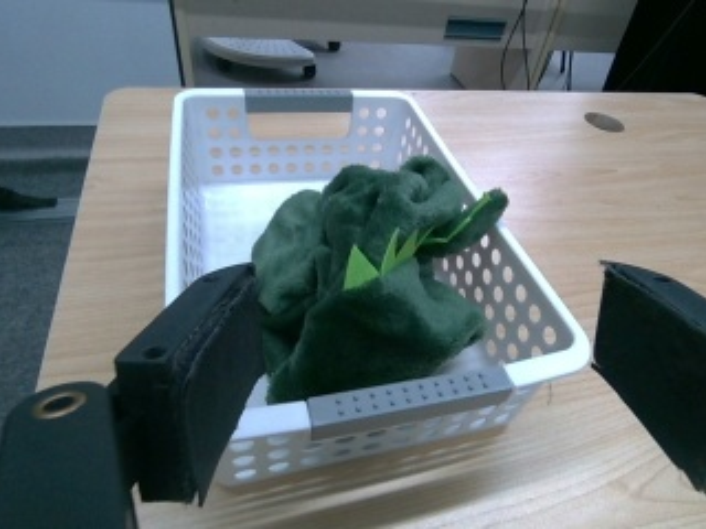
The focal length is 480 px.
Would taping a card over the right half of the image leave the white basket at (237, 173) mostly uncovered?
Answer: yes
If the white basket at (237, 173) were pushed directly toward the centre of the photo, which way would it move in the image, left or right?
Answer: right
